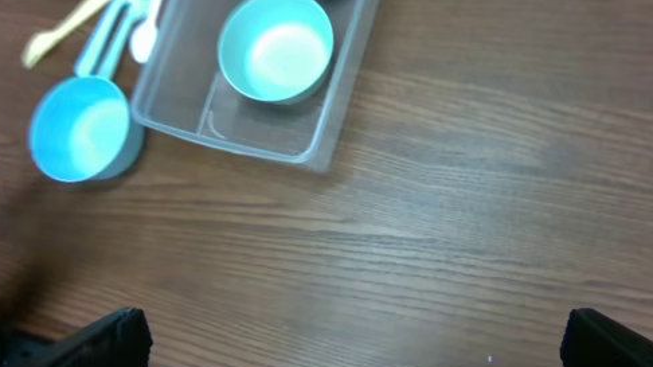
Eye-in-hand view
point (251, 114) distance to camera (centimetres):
49.0
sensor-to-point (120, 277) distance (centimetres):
49.1
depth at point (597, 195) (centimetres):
39.1
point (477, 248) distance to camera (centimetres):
40.7
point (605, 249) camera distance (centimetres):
38.1
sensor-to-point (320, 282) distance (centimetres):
43.7
